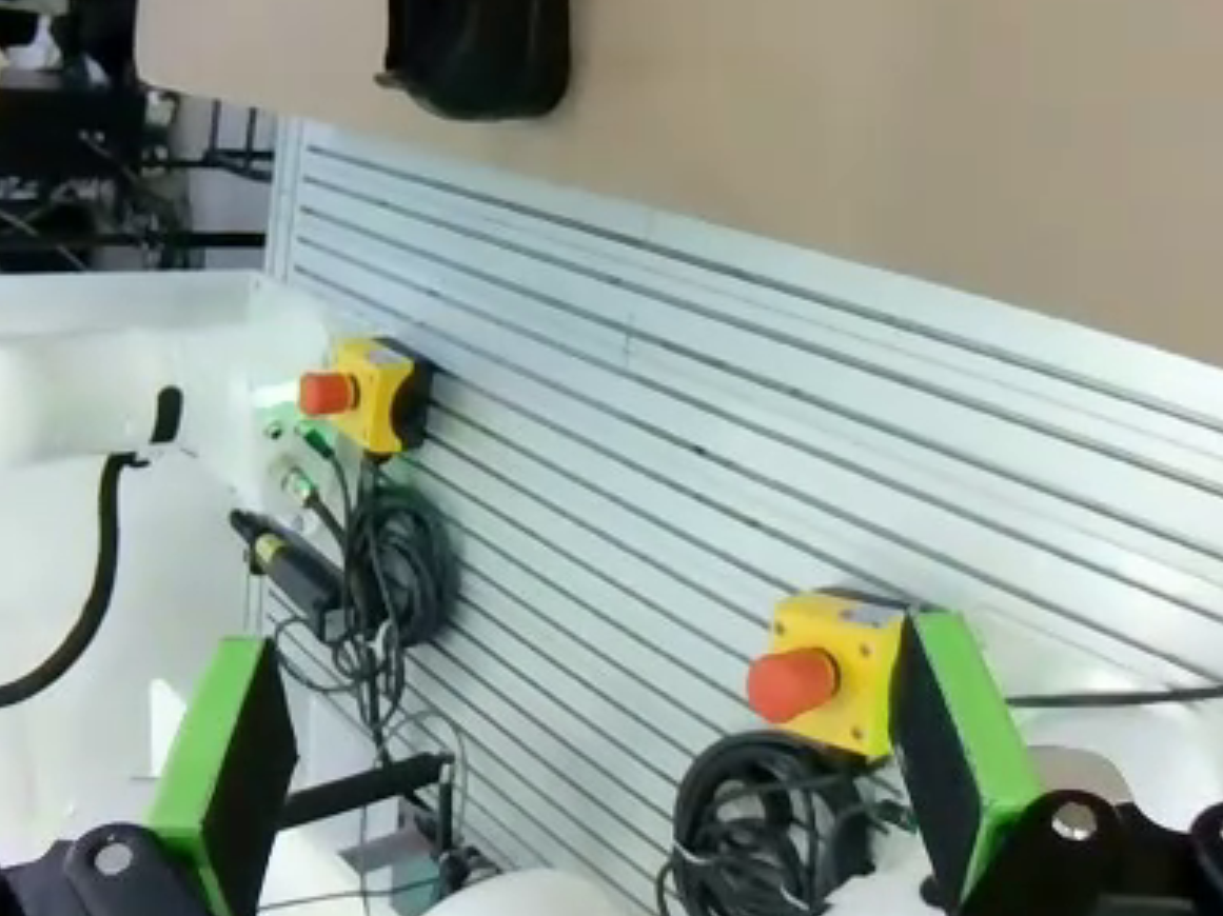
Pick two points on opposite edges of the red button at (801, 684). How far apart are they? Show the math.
Actual size ≈ 4.8 cm
Edge pixels: (746, 691), (834, 680)
Size in the image = √((834 - 746)² + (691 - 680)²) = 89 px
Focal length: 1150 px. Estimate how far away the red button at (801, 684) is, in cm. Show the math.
Depth = focal length × actual size / size in the image = 1150 × 4.8 / 89 = 62.0 cm
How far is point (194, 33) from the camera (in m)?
0.975
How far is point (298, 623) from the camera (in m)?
1.124
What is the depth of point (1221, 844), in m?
0.099
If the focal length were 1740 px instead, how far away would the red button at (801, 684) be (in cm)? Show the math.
Depth = focal length × actual size / size in the image = 1740 × 4.8 / 89 = 93.8 cm
